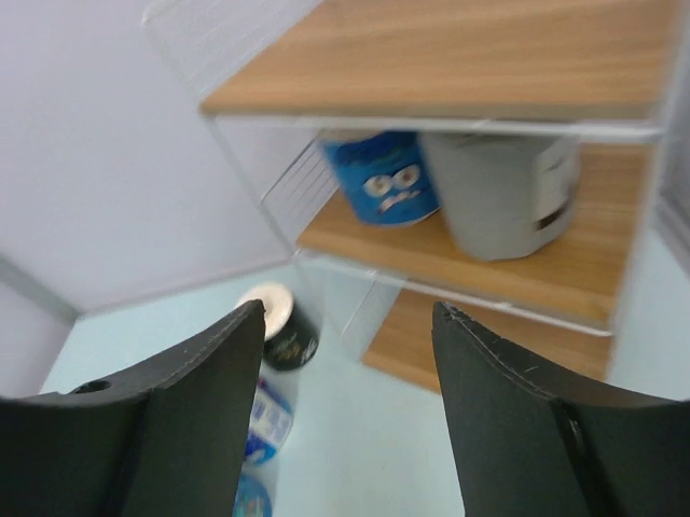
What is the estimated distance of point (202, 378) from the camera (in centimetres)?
8.9

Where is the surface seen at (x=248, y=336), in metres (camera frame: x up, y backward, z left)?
(-0.023, -0.128, 0.031)

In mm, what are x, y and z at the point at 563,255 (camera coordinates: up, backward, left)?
(4, -307, -157)

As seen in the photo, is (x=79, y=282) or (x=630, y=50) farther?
(x=79, y=282)

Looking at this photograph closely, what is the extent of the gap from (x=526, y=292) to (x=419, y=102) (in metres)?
0.165

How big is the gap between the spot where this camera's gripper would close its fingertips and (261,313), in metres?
0.030

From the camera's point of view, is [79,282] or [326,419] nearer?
[326,419]

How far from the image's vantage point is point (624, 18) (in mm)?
196

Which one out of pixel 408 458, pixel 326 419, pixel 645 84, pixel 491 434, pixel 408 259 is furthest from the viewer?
pixel 326 419

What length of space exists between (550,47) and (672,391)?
425mm

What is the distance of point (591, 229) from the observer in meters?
0.314

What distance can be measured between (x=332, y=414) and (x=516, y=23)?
19.15 inches

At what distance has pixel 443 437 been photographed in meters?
0.495

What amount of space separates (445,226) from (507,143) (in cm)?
12.9

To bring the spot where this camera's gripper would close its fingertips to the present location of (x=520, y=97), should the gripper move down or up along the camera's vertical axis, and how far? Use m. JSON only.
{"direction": "up", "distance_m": 0.088}

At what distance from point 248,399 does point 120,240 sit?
2.513 ft

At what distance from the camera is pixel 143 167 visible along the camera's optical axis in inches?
25.92

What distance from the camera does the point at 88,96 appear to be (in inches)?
22.52

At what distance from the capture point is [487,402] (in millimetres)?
91

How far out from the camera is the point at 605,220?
31.5 cm

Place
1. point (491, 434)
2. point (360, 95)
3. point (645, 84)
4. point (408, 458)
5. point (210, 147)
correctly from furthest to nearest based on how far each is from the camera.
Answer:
point (210, 147), point (408, 458), point (360, 95), point (645, 84), point (491, 434)

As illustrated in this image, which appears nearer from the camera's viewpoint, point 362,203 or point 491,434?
point 491,434

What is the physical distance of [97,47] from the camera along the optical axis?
0.525 metres

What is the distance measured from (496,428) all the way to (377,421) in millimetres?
479

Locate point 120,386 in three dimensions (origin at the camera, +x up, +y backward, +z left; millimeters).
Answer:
(-22, -75, 41)

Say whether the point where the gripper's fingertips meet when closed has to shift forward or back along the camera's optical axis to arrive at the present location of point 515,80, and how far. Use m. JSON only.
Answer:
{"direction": "forward", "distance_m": 0.042}

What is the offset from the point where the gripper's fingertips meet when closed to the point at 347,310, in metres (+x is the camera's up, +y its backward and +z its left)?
(-0.061, -0.518, 0.002)
